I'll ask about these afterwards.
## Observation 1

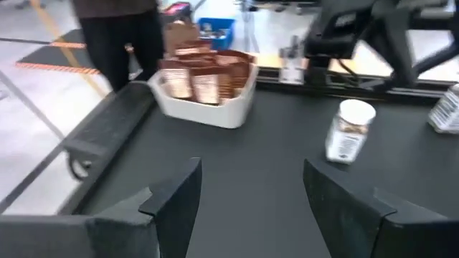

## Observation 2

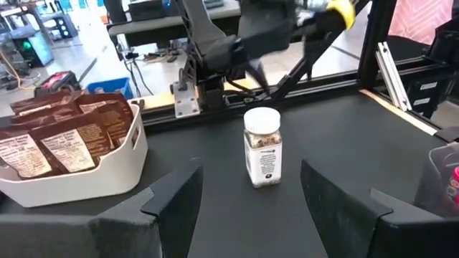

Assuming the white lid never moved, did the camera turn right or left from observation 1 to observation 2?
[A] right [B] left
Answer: [A] right
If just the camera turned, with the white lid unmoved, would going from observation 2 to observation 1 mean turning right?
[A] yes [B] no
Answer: [B] no
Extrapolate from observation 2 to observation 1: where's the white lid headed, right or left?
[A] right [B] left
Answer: [A] right
